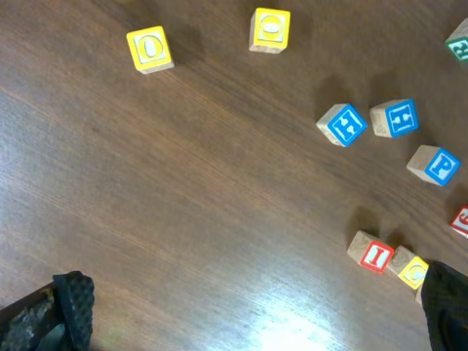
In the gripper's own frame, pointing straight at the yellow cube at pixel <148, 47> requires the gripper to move up.
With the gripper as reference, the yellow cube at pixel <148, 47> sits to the left.
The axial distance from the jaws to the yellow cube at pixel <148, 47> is 0.212 m.
